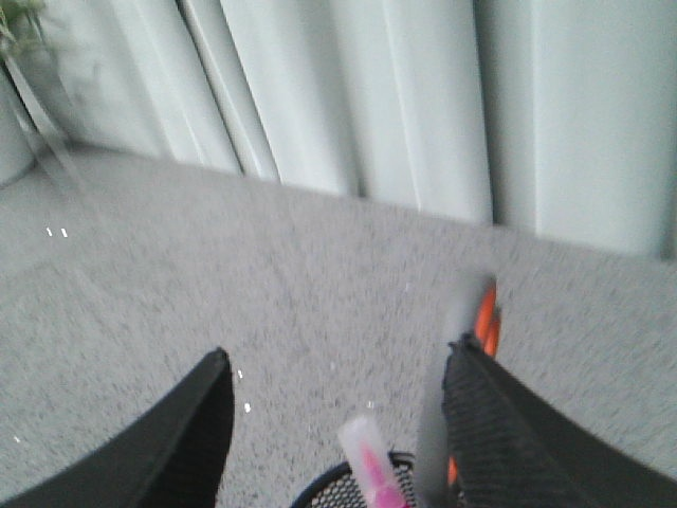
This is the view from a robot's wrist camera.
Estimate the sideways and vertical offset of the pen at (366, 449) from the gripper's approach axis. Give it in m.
Right 0.010 m, down 0.076 m
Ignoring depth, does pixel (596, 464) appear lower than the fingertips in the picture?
Yes
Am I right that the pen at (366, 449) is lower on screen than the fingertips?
Yes
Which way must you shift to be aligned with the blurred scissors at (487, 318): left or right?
Right
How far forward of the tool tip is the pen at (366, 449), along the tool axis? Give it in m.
About 0.064 m
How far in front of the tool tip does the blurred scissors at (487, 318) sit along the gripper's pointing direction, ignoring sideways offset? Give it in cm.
About 4.6 cm
